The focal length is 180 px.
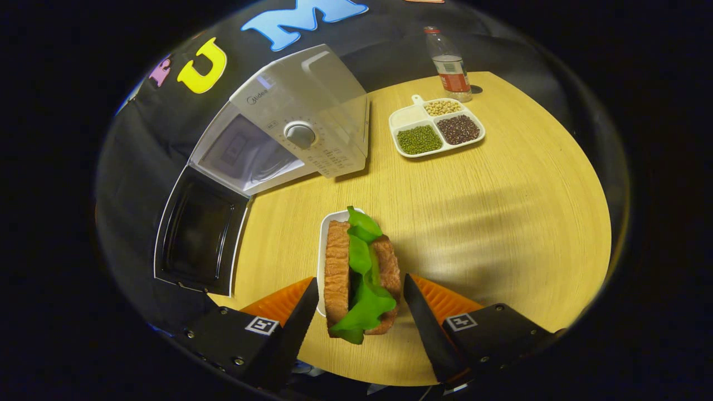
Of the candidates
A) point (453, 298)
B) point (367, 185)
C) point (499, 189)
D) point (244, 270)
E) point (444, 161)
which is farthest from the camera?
point (244, 270)

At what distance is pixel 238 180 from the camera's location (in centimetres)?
43.9

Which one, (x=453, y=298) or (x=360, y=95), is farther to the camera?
(x=360, y=95)

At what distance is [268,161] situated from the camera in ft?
1.18

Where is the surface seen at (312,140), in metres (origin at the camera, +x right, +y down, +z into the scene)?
(-0.059, -0.095, 0.215)

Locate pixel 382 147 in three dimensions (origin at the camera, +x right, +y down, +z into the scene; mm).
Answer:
(45, -117, 310)

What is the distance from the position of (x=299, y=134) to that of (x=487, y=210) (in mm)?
256

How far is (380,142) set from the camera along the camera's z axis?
0.32 metres

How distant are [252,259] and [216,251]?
13.0 cm

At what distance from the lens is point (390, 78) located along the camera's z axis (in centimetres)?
40.6

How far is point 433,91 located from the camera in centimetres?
31.7

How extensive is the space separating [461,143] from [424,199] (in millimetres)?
110

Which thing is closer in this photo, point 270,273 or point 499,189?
point 499,189

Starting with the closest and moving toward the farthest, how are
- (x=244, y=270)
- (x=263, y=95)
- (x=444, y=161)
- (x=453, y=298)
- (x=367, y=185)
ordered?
1. (x=453, y=298)
2. (x=263, y=95)
3. (x=444, y=161)
4. (x=367, y=185)
5. (x=244, y=270)

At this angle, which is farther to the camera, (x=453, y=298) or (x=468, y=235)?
(x=468, y=235)

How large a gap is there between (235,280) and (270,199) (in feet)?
0.98

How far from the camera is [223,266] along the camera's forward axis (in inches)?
14.53

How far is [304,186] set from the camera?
37.7 cm

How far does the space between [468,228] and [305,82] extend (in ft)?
0.94

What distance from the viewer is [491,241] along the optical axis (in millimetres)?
159

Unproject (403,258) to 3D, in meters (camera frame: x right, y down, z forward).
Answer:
(0.056, 0.076, 0.207)

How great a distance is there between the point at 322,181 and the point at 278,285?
256 mm

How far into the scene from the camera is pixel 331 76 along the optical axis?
0.761 feet
